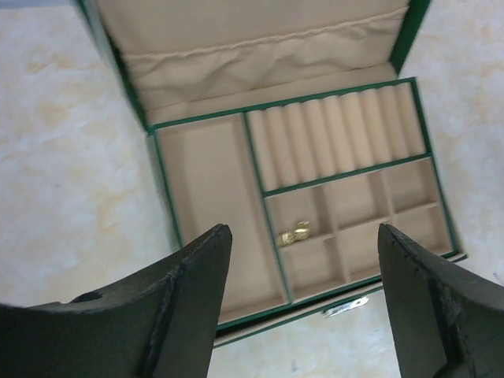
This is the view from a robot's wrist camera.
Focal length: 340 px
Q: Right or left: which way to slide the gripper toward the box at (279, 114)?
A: Left
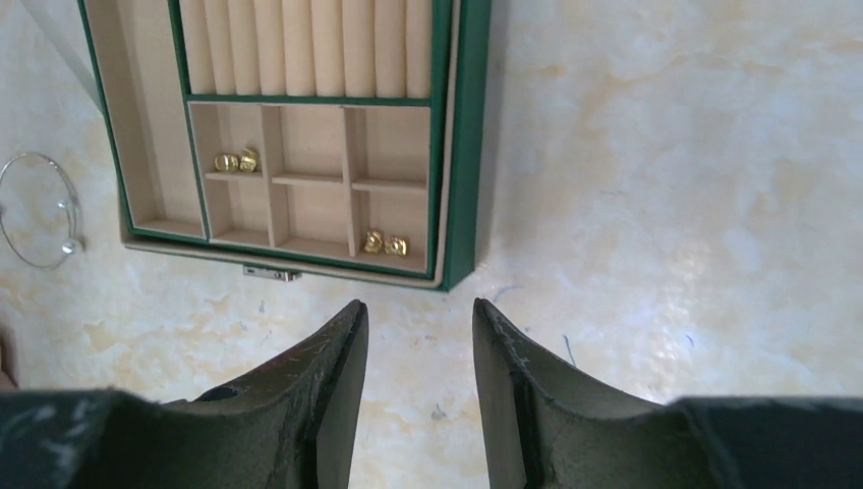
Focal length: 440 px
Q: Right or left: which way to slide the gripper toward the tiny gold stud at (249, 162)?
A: Left
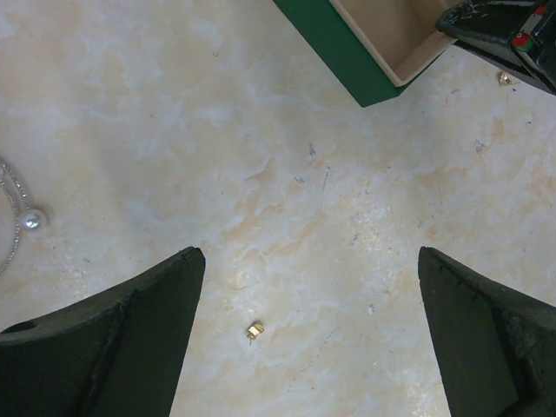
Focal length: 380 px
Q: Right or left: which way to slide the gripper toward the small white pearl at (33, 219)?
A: Left
